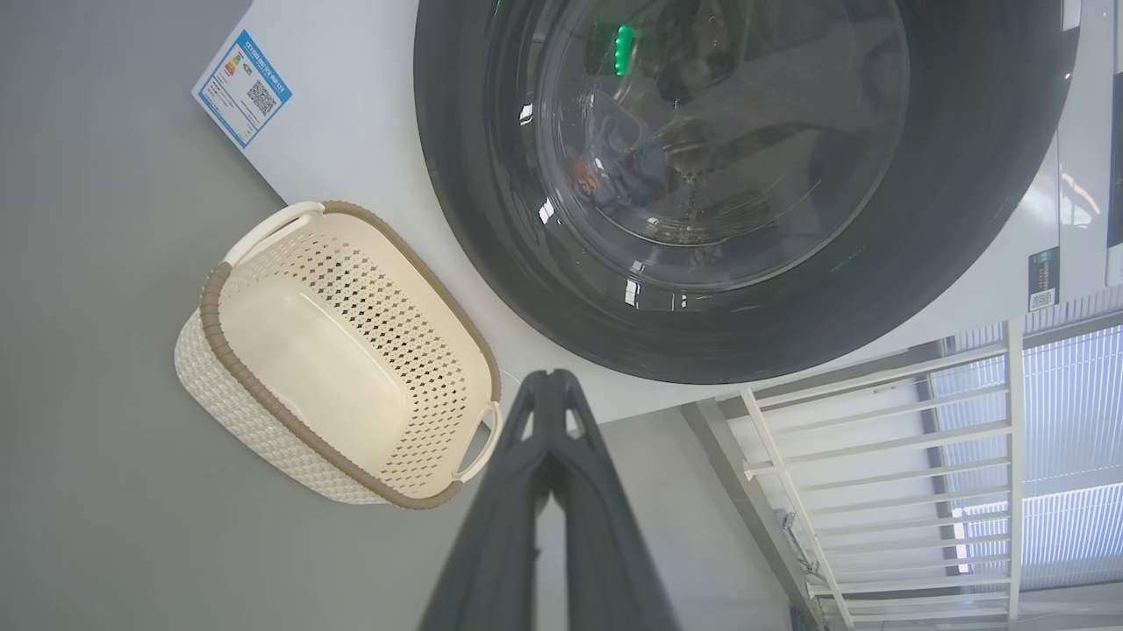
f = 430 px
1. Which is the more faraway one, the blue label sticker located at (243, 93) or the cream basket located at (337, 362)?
Looks like the cream basket.
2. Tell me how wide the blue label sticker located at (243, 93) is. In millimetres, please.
roughly 69 mm
